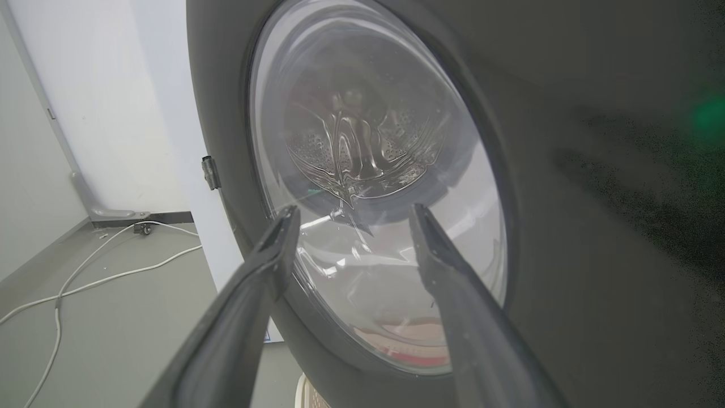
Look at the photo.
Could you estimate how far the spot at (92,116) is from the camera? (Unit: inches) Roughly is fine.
35
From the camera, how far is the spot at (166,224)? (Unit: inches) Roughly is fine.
43
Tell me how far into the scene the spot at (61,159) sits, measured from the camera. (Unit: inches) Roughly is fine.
36
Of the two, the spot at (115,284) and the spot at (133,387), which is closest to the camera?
spot at (133,387)
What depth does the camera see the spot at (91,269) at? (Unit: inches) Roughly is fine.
34
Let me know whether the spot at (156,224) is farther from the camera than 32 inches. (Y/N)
Y.
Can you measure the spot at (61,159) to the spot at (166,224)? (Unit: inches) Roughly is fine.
16
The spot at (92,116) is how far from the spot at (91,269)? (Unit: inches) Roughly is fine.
20
